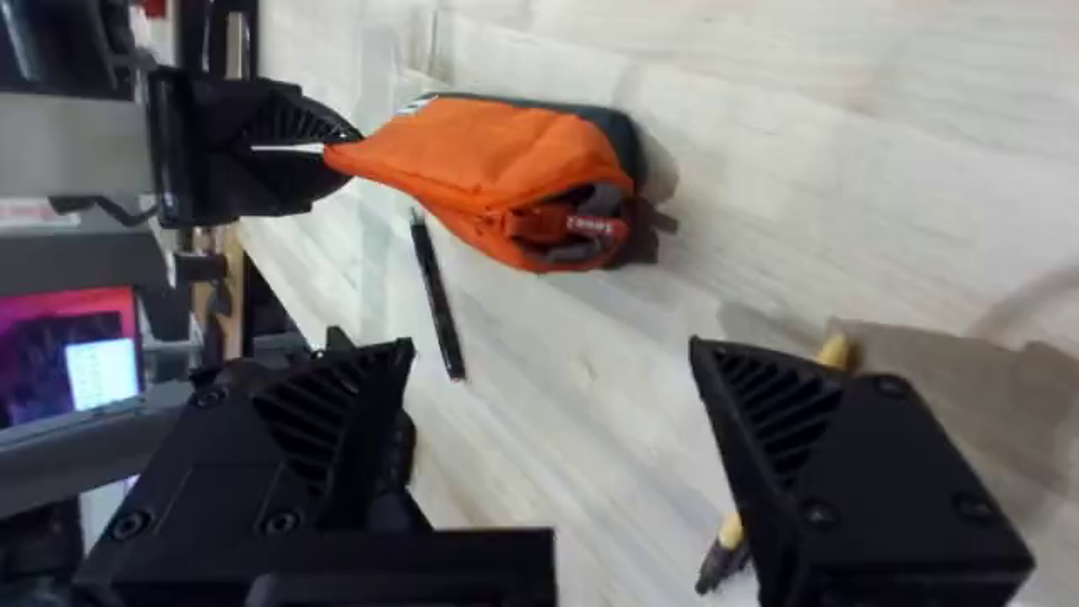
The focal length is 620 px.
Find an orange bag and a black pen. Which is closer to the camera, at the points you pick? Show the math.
Orange bag: at (515, 167), depth ≈ 27.8 cm
Black pen: at (422, 236), depth ≈ 49.2 cm
Depths: 27.8 < 49.2
Closer: orange bag
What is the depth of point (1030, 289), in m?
0.190
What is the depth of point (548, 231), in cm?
27.8
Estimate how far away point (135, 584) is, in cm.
9.9
